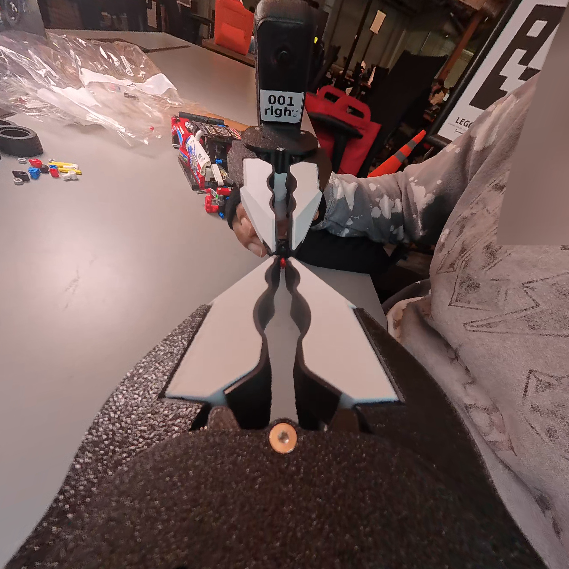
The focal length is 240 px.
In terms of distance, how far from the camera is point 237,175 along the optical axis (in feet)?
0.624

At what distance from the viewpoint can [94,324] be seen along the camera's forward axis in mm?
201

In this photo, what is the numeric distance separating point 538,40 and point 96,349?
81.8 centimetres

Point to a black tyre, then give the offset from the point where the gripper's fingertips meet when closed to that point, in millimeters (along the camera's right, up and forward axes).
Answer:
(20,141), offset (-338, 168, 153)

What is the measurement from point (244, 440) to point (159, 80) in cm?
70.5

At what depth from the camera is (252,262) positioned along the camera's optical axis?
31.3cm

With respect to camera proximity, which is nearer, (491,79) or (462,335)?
(462,335)

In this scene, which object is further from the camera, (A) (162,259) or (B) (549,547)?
(A) (162,259)

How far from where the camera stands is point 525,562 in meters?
0.040

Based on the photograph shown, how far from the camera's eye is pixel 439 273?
24.2cm

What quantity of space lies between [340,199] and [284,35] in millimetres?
193

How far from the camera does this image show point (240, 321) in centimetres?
8.8

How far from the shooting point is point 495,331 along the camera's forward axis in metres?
0.171

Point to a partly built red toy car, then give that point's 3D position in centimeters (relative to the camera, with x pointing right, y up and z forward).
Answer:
(197, 150), at (-14.0, 21.4, 38.3)

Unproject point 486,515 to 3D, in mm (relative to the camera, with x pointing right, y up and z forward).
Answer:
(38, -43, 44)

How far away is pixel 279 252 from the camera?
0.162 metres

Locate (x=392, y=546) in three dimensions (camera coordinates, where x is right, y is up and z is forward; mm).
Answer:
(17, -42, 38)

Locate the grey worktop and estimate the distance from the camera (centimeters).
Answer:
(92, 246), 25.4 centimeters

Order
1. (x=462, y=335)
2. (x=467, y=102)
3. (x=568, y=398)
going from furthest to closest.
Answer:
1. (x=467, y=102)
2. (x=462, y=335)
3. (x=568, y=398)

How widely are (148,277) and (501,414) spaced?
1.036ft
